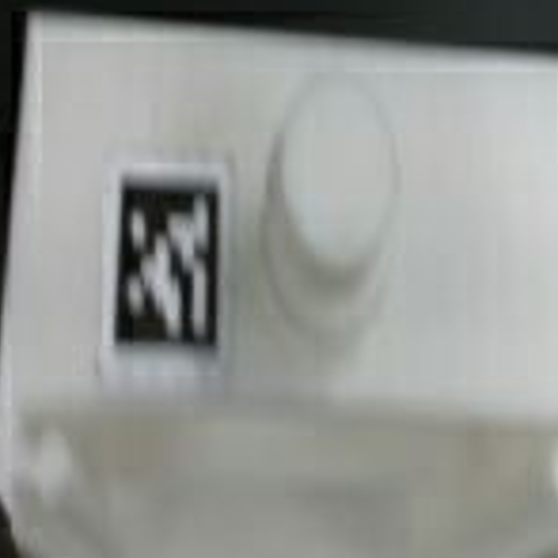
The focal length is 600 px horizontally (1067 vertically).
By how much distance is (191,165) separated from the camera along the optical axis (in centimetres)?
12.2

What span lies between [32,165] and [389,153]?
0.07m

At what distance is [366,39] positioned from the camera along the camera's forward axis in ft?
0.95

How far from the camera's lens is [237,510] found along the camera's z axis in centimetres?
24.0

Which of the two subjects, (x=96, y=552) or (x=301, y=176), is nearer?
(x=301, y=176)

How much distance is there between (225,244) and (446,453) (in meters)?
0.06

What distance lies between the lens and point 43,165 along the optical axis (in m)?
0.12

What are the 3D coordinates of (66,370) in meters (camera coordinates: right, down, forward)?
(-0.039, 0.009, 0.112)

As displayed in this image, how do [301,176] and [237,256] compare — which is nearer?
[301,176]

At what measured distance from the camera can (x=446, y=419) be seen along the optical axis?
0.12 metres

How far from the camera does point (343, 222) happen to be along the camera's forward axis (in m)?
0.10

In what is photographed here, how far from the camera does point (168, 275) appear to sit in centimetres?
11.7

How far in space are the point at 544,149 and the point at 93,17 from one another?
216mm

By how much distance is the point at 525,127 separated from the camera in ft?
0.43

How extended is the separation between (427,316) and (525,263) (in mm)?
23

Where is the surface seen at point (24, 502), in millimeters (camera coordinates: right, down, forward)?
(-47, 23, 114)

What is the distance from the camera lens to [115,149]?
12.1 cm

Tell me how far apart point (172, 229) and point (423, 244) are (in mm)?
51

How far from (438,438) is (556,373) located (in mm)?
24

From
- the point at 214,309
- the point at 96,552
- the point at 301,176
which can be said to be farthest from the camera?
the point at 96,552

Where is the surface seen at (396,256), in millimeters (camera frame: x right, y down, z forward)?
(24, -3, 121)

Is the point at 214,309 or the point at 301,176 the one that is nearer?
the point at 301,176

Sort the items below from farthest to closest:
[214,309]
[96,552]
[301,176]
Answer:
1. [96,552]
2. [214,309]
3. [301,176]
